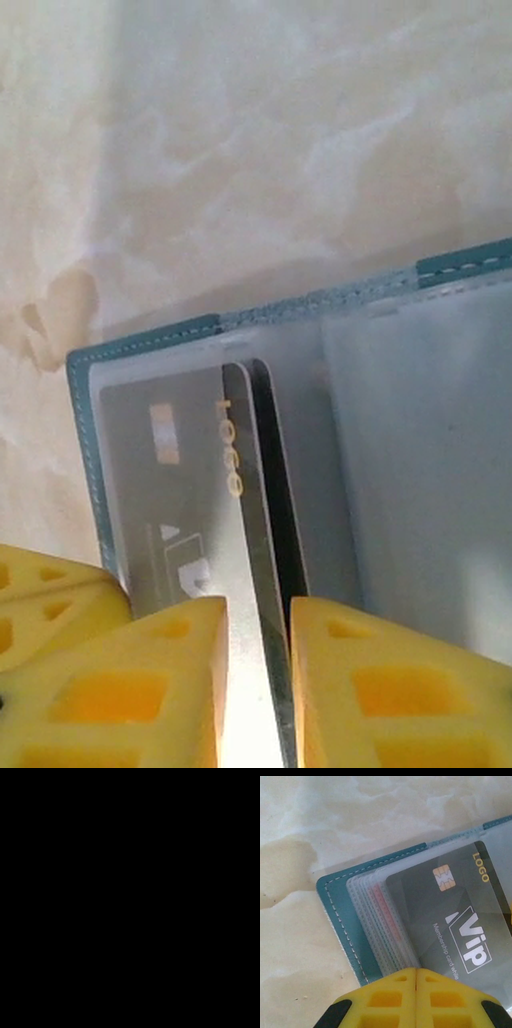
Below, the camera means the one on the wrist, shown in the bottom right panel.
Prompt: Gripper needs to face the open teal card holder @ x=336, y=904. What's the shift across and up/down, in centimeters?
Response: 4 cm to the left, 3 cm up.

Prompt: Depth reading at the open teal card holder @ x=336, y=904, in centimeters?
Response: 9 cm.

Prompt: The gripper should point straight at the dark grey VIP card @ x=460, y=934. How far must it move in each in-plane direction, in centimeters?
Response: 2 cm to the right, 2 cm up.

